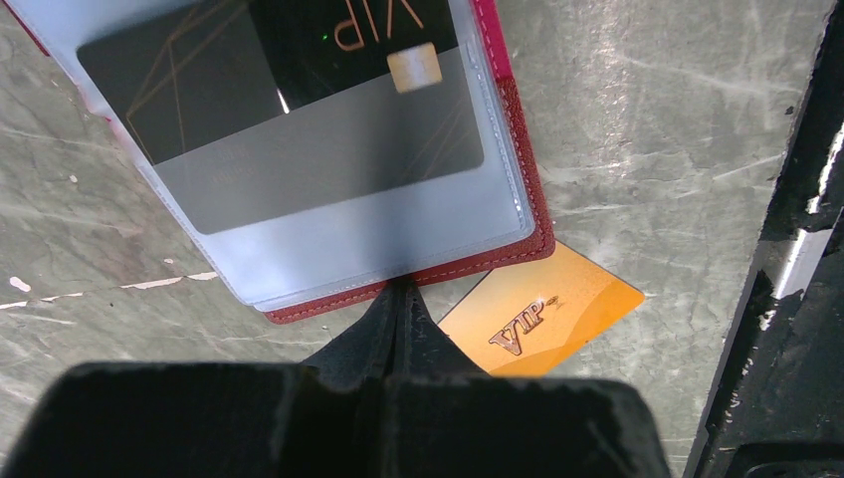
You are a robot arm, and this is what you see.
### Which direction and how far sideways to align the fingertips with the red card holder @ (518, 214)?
right: 1.3 inches

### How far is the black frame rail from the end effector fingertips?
5.1 inches

